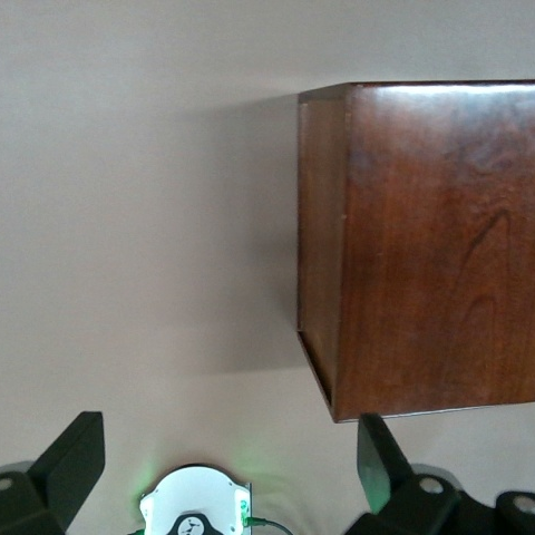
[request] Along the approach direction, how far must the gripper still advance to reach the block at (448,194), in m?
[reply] 0.247 meters
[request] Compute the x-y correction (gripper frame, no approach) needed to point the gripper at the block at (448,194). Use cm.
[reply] right: 18.7 centimeters; up: 11.3 centimeters
